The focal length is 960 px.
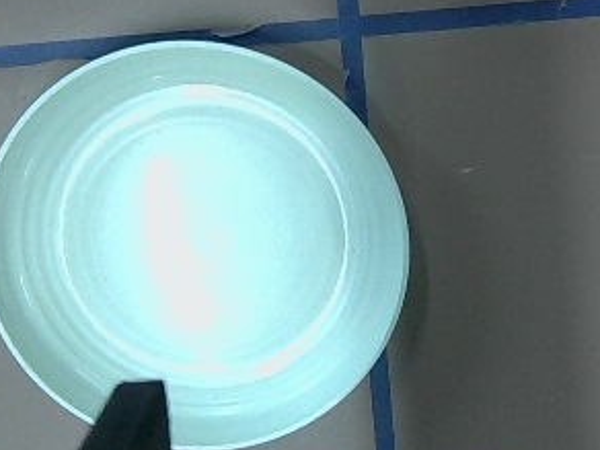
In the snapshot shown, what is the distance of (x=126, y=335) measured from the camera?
486 millimetres

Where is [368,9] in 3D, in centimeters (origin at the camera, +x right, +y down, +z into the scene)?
(3.2, -10.1, 44.2)

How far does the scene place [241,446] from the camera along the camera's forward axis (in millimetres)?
483

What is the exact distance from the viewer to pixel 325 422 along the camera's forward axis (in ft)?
1.65

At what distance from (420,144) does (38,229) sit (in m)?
0.19

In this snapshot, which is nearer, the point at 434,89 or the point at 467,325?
the point at 434,89

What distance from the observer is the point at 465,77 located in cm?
44.8

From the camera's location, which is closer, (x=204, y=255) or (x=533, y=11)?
(x=533, y=11)

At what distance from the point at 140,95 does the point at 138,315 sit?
10.9 centimetres

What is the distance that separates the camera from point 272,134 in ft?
1.49

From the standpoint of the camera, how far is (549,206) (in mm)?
464

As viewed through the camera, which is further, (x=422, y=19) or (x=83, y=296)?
(x=83, y=296)

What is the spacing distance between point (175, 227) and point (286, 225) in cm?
5.3

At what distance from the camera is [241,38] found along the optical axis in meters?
0.45

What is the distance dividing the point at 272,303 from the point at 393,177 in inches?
3.56

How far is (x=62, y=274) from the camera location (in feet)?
1.56

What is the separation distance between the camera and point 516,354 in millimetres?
486

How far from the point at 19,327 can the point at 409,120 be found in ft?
0.69

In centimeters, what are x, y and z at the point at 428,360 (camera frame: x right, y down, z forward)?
(6.5, 6.9, 48.9)

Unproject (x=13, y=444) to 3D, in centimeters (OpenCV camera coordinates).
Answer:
(-14.6, 11.2, 51.4)

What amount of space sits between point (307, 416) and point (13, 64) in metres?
0.22
